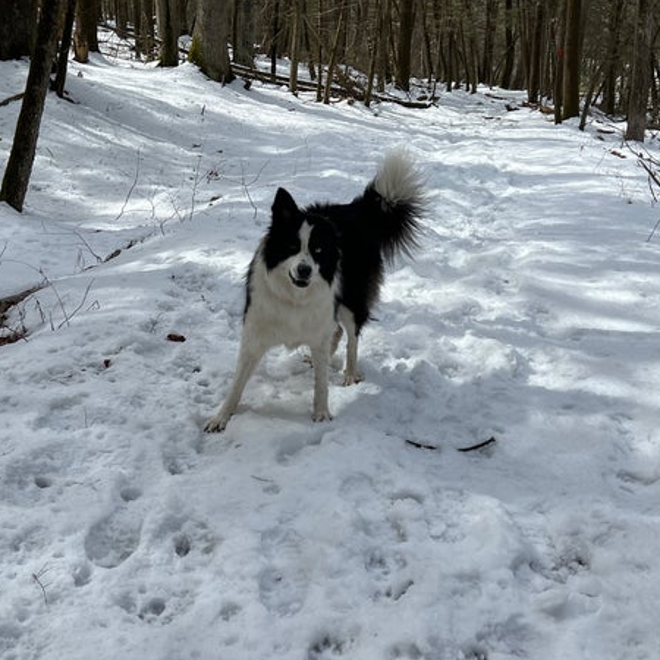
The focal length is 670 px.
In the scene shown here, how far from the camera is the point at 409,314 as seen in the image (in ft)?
18.3

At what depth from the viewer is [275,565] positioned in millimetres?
2786

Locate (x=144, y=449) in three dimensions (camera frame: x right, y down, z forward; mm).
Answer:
(-971, 624, 3520)

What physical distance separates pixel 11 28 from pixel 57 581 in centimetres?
1259

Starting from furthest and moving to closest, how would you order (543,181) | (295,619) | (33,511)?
1. (543,181)
2. (33,511)
3. (295,619)

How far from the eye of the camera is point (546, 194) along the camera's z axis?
9306mm

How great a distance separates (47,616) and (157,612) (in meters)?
0.39

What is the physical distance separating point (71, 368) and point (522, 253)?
4.59 meters

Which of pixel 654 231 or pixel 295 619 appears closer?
pixel 295 619

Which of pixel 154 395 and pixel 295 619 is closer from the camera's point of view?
pixel 295 619

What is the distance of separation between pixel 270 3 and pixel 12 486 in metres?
23.2

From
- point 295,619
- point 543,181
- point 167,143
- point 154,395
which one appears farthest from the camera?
point 167,143

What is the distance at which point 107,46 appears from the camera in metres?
23.2

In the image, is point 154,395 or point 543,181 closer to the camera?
point 154,395

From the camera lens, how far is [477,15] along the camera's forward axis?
37280 millimetres

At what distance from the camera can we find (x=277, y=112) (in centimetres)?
1644

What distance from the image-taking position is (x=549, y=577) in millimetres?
2742

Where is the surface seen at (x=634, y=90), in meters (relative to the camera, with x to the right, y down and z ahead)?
(6.27, -4.95, 13.61)

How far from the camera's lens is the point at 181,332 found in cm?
495

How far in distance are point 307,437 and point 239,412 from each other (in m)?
0.50

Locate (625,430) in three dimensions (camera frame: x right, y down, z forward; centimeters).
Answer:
(164, 56, 369)

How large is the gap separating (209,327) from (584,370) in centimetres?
271

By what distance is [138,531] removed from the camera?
2.97m
